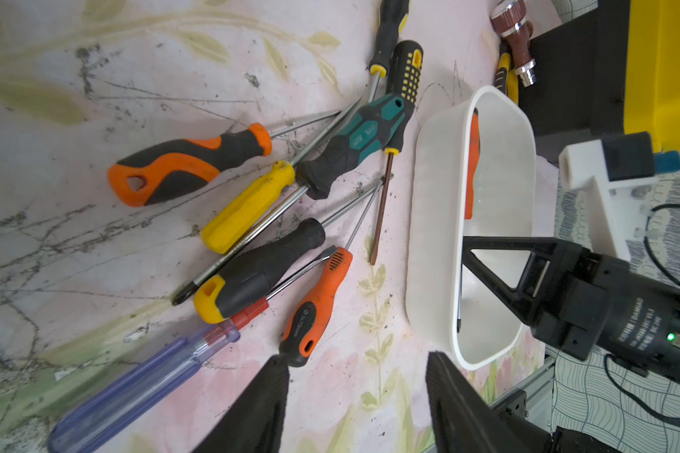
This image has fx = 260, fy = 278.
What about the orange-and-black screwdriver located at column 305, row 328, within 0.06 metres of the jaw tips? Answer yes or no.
no
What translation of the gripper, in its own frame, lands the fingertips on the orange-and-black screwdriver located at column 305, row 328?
0.036 metres left; 0.052 metres down; 0.065 metres forward
